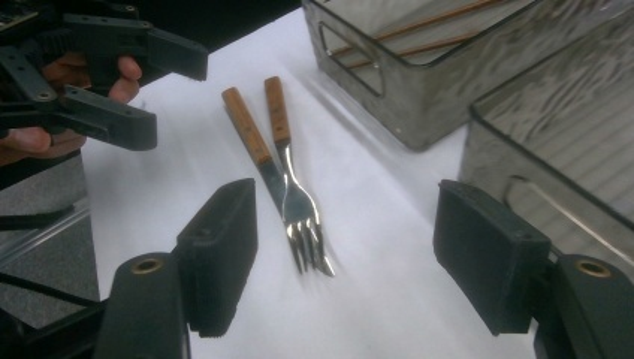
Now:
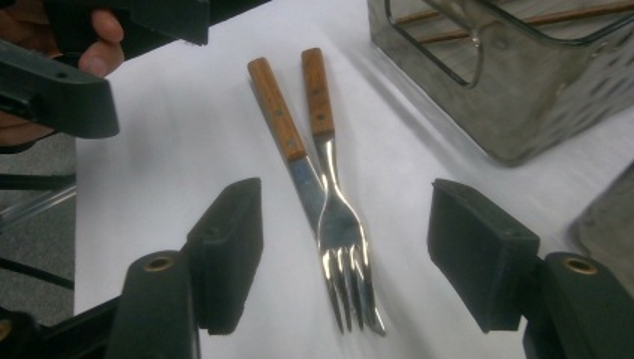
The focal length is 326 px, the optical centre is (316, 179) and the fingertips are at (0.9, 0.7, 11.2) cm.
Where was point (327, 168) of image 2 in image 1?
[286, 166]
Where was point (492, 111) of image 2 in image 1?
[399, 114]
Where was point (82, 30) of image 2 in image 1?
[110, 71]
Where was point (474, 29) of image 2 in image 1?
[374, 58]
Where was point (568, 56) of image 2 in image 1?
[424, 74]
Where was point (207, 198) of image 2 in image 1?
[199, 199]
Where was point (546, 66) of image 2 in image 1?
[416, 82]
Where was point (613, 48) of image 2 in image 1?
[457, 66]
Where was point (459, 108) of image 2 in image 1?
[380, 113]
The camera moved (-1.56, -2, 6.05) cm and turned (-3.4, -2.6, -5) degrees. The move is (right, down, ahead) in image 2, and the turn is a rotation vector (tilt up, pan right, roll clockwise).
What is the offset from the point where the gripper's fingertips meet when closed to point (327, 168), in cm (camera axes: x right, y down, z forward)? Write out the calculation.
Same point in image 1: (286, 166)
Lens distortion: small
Without the rotation = (286, 166) rotated by (3.4, 2.6, 5) degrees = (303, 145)
Parallax in x = 303 - 327 = -24 px
Pixels from centre = 303 - 316 = -13 px
Depth = (focal length · move right - pixels from centre · move ahead) / parallax = (326 · (-1.56) - (-13) · 6.05) / (-24) = (-508.56 - (-78.65)) / (-24) = -429.91 / (-24) = 17.9 cm
Right of the camera = (x - centre x) · depth / focal length = (327 - 316) · 17.9 / 326 = 0.6 cm
Down from the camera = (y - centre y) · depth / focal length = (168 - 179) · 17.9 / 326 = -0.6 cm
Offset = (right, down, depth) - fingertips = (0.6, -0.6, 17.9) - (0.9, 0.7, 11.2) = (-0.3, -1.3, 6.7) cm
Between the fingers? no
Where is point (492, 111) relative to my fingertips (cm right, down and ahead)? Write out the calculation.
Same point in image 1: (399, 114)
Lens distortion: small
Without the rotation = (399, 114) rotated by (3.4, 2.6, 5) degrees = (423, 101)
Parallax in x = 423 - 492 = -69 px
Pixels from centre = 423 - 316 = 107 px
Depth = (focal length · move right - pixels from centre · move ahead) / parallax = (326 · (-1.56) - 107 · 6.05) / (-69) = (-508.56 - 647.35) / (-69) = -1155.91 / (-69) = 16.8 cm
Right of the camera = (x - centre x) · depth / focal length = (492 - 316) · 16.8 / 326 = 9.1 cm
Down from the camera = (y - centre y) · depth / focal length = (111 - 179) · 16.8 / 326 = -3.5 cm
Offset = (right, down, depth) - fingertips = (9.1, -3.5, 16.8) - (0.9, 0.7, 11.2) = (8.2, -4.2, 5.6) cm
Between the fingers? no
